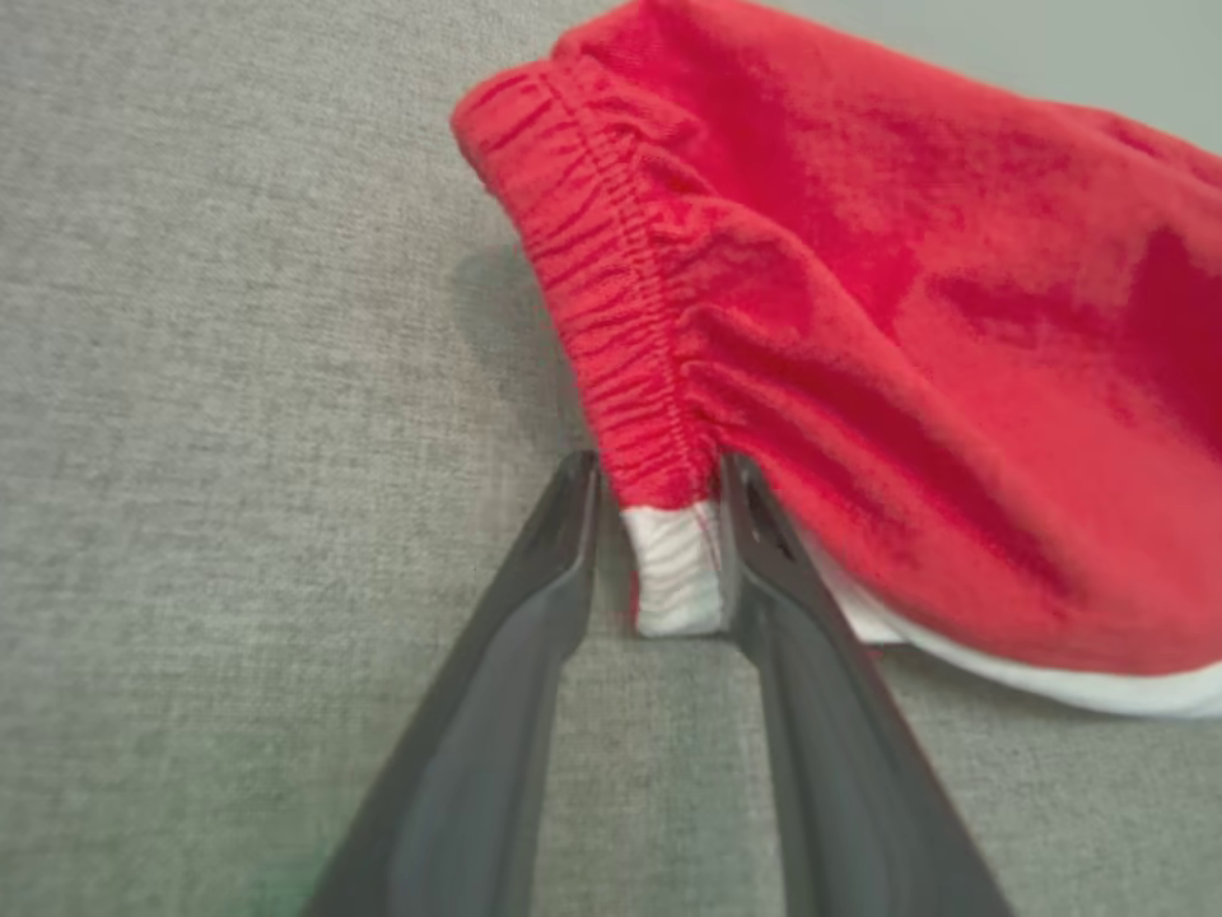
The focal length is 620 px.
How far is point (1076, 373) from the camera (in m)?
0.129
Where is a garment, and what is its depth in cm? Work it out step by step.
Location: (1054, 358)
Edge pixels: (908, 641), (1000, 89)
Span in pixels = sqrt((1000 - 908)^2 + (641 - 89)^2) = 560 px
Real span: about 10.5 cm
Depth = focal length * real span / span in pixels = 620 * 10.5 / 560 = 11.6 cm
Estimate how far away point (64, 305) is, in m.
0.093
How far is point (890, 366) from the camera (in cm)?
10.4
